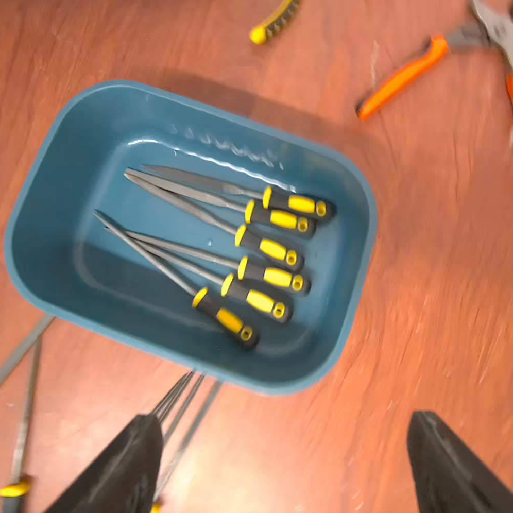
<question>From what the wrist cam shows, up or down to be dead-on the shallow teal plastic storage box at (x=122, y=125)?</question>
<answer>up</answer>
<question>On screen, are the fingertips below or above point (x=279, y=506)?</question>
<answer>above</answer>
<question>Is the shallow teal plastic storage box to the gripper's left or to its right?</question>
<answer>left</answer>
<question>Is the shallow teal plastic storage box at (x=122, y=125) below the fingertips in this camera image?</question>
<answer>no</answer>
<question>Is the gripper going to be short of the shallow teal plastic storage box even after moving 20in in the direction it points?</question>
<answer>no</answer>
